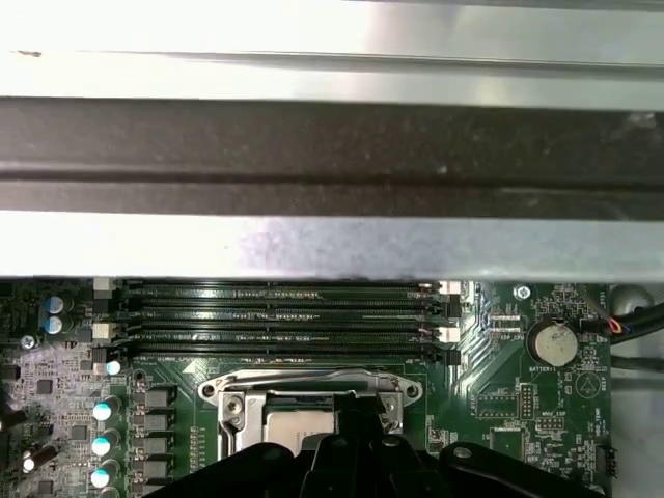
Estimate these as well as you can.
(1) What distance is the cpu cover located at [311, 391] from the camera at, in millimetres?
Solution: It's 186 millimetres away.
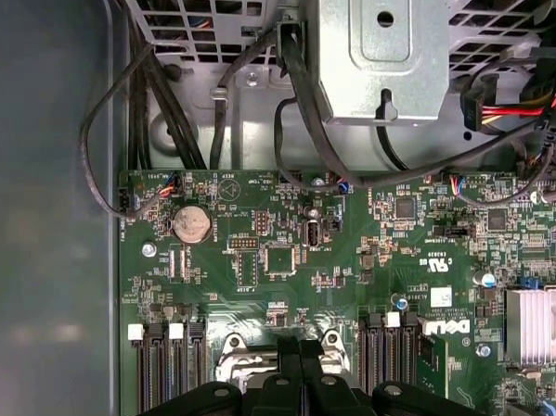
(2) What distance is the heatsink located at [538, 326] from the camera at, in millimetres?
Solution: It's 209 millimetres away.
